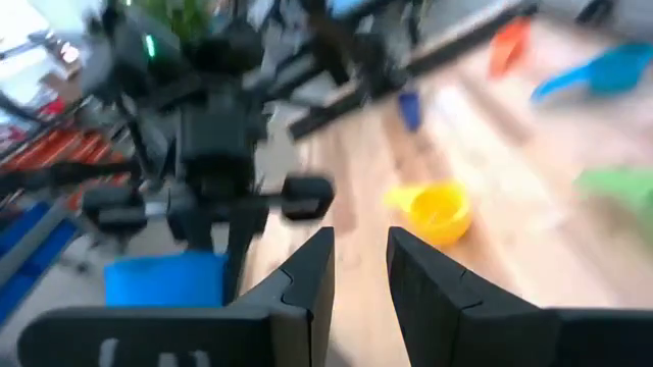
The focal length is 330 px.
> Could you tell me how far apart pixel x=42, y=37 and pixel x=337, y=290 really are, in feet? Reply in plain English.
15.1 feet
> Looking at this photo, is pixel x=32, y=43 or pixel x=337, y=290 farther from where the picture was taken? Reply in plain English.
Pixel x=32, y=43 is further away.
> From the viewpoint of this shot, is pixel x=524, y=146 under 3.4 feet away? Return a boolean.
true
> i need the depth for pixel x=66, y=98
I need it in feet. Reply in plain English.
10.8 feet from the camera.
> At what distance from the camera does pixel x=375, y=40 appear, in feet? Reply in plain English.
About 2.4 feet from the camera.
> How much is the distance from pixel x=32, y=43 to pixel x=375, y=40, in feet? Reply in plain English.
Estimated: 14.3 feet.
